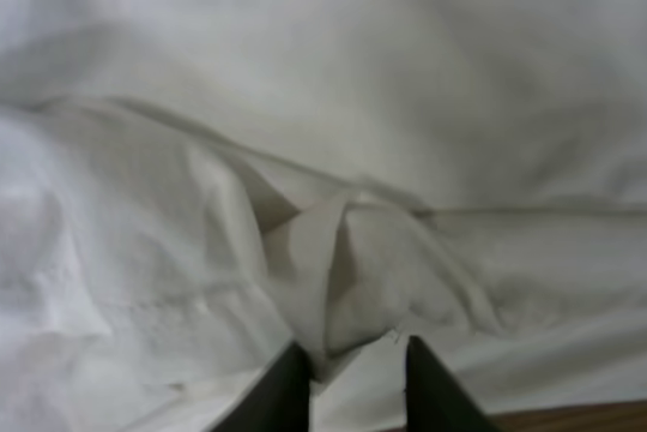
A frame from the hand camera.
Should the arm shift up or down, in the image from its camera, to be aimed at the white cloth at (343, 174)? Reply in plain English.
Up from the camera's view.
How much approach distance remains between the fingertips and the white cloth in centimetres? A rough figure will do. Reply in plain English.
It's 4 centimeters.
